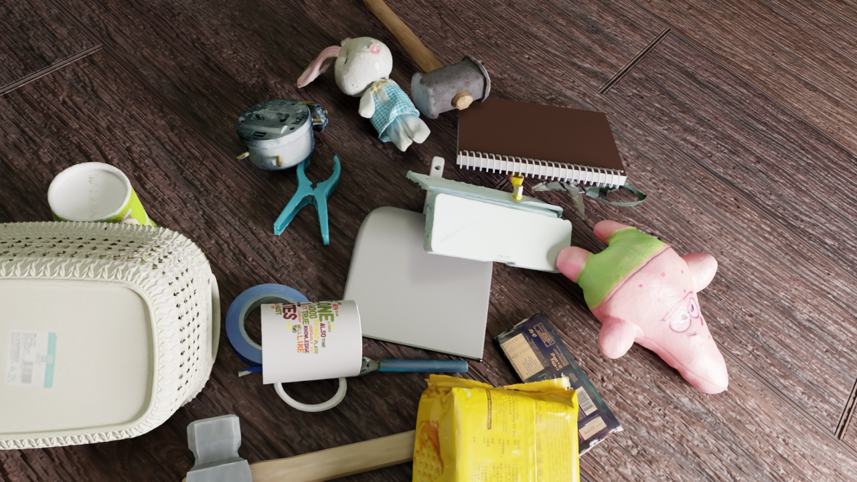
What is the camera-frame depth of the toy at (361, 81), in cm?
78.9
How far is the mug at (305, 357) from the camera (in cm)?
59.3
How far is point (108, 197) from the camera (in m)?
0.566
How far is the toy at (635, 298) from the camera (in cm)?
71.1
